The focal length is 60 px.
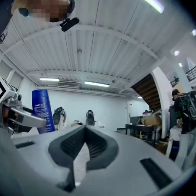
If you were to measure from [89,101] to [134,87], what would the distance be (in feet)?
9.316

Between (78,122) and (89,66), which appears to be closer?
(89,66)

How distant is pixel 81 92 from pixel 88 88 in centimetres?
58.1

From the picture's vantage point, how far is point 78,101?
3.536 metres

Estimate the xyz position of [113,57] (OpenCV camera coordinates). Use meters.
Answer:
(0.568, -1.320, 1.697)

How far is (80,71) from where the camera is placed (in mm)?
2305

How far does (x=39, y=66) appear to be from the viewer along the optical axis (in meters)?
1.408

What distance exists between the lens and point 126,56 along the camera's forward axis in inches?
63.90

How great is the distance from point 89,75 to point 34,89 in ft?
13.058

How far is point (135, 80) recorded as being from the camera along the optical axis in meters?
2.455

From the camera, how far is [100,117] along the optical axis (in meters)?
3.623

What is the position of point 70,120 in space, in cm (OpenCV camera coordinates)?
(-158.2, 137.1, 310.5)

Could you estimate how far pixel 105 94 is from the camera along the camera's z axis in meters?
3.758

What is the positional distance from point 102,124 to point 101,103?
136.7 centimetres

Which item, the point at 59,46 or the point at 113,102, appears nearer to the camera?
the point at 59,46

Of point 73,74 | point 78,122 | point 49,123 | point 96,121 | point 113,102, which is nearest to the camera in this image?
point 49,123

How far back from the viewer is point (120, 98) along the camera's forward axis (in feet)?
14.385
